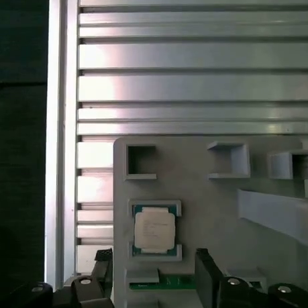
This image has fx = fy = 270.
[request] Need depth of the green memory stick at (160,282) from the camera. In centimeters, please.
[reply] 27.8 cm
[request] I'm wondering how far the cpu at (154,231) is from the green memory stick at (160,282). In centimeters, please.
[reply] 5.4 cm
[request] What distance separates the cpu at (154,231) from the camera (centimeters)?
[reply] 28.4 cm
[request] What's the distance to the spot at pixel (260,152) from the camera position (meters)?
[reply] 0.313 m
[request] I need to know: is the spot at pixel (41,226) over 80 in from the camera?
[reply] no
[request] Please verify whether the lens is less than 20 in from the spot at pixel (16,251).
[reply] no
